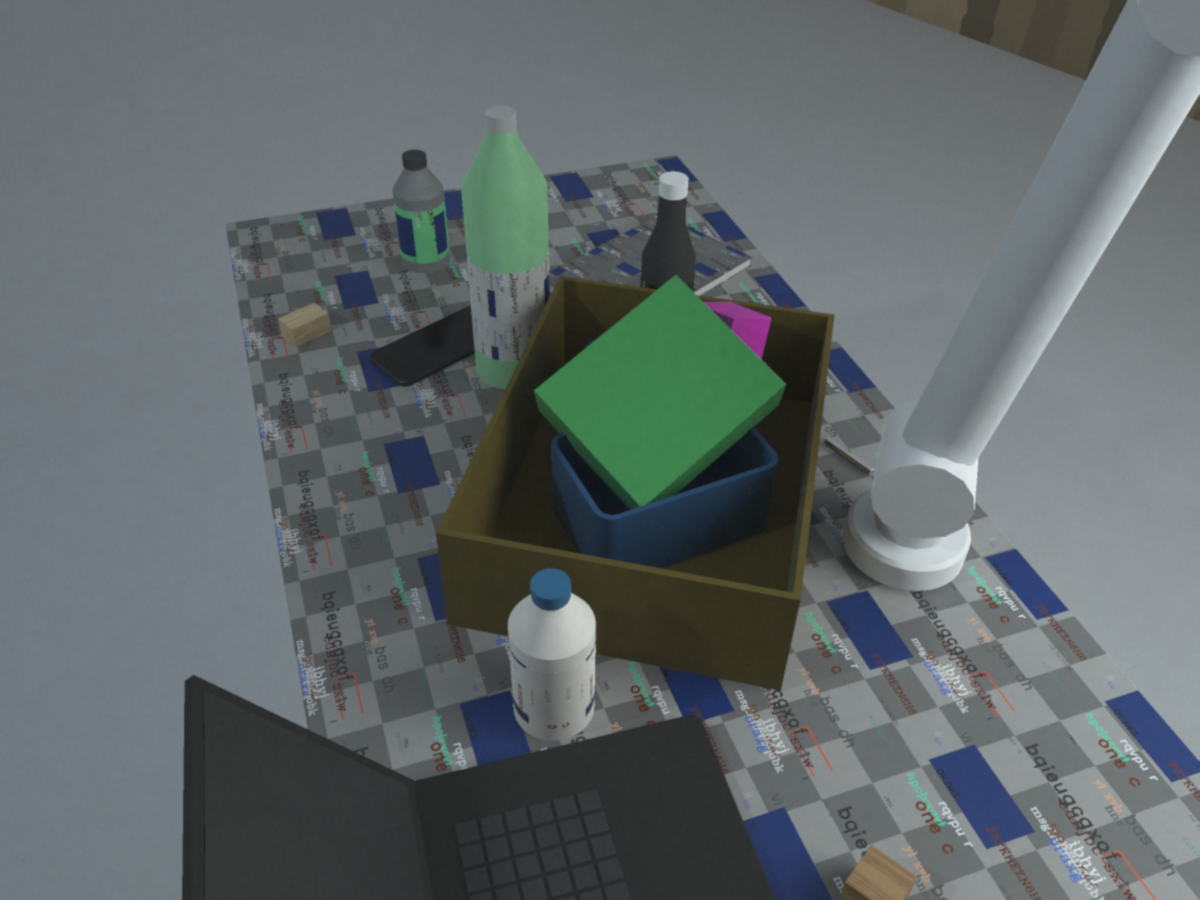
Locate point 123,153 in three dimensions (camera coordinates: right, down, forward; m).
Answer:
(-1.472, -0.916, 3.242)

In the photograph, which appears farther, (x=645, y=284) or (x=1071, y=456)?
(x=1071, y=456)

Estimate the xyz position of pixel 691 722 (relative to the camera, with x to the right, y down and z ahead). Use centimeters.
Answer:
(7.5, 22.3, 86.0)

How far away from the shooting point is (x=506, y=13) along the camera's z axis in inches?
164.08

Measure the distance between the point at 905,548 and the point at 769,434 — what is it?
22.2 cm

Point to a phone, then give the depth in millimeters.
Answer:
(427, 349), 1239 millimeters

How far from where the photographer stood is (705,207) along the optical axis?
4.965 ft

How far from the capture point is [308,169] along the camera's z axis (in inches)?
125.21

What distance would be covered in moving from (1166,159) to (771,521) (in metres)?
2.944

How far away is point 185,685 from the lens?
0.668m

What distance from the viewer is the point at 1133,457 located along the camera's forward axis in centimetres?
226.0

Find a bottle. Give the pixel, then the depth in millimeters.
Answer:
(552, 658), 786 millimeters

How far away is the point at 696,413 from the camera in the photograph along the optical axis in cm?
96.5

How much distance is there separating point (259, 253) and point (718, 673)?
87.9cm

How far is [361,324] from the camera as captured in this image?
128.8 cm

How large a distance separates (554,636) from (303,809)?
211mm

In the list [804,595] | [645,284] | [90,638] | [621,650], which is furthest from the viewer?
[90,638]

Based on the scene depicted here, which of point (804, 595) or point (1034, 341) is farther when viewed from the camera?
point (804, 595)

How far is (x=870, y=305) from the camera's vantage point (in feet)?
8.784
